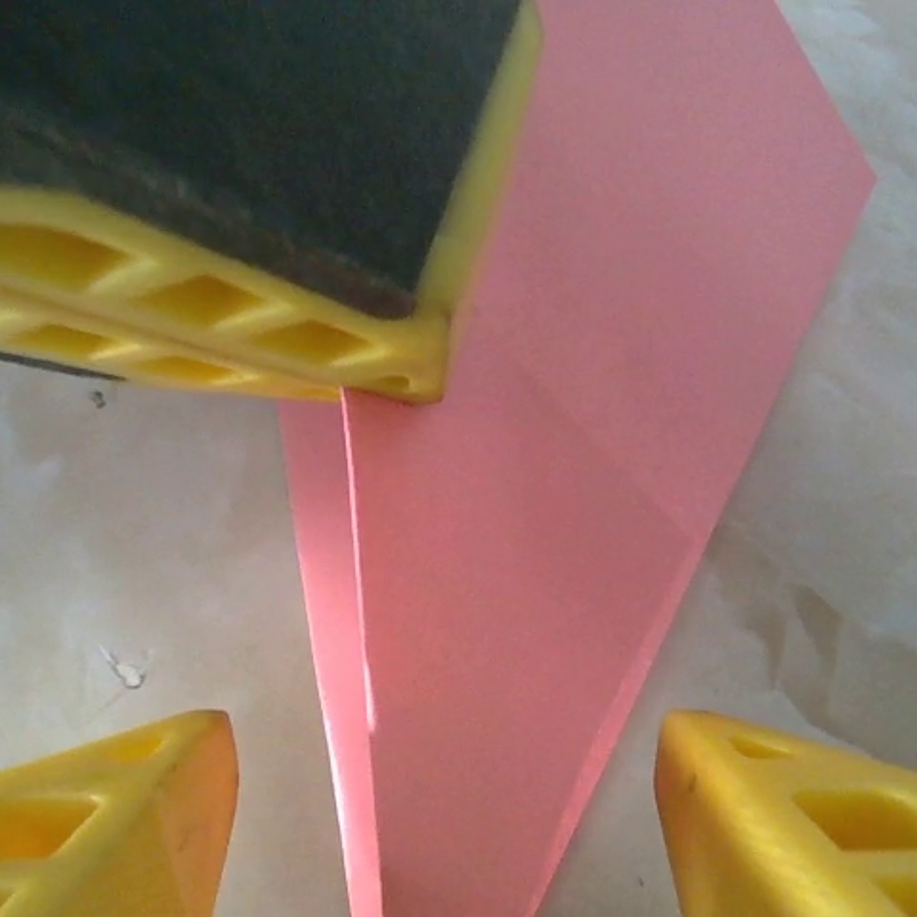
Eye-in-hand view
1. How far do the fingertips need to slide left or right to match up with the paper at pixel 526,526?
right by 1.1 centimetres
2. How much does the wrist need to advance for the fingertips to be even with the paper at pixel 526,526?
2.6 centimetres
